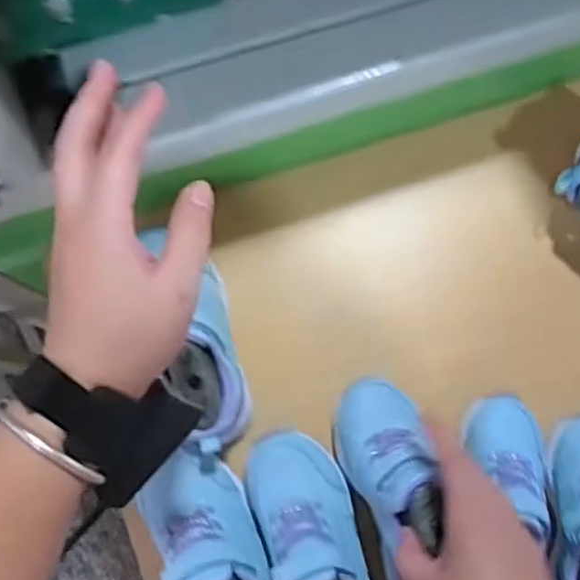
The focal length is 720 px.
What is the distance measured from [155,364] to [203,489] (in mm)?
219

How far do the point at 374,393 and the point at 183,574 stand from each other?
196mm

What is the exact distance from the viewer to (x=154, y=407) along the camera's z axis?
0.392 m

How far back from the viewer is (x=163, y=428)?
398mm

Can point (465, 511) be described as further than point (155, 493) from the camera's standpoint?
No

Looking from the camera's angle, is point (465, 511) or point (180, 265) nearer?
point (180, 265)

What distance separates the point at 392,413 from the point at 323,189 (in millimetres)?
235

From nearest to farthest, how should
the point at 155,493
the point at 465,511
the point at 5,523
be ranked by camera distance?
the point at 5,523 < the point at 465,511 < the point at 155,493

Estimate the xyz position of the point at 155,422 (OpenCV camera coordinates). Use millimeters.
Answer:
(-72, 73, 395)

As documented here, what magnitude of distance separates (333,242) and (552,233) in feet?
0.671

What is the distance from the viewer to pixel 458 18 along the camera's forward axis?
548 millimetres

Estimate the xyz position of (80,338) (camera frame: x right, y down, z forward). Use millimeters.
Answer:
(-98, 24, 351)

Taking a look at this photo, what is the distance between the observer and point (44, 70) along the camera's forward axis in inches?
19.87

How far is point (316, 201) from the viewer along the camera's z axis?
2.252ft

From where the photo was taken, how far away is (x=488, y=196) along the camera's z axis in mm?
644

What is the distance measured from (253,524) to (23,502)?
250 millimetres

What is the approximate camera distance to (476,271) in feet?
2.186

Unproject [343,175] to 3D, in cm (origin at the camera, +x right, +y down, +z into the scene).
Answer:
(5.3, -10.8, 68.4)

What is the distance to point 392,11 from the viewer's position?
21.04 inches

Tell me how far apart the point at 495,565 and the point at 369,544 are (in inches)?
5.77

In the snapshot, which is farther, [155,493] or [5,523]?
[155,493]

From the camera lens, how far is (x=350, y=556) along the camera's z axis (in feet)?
1.737

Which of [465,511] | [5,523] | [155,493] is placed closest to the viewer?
[5,523]
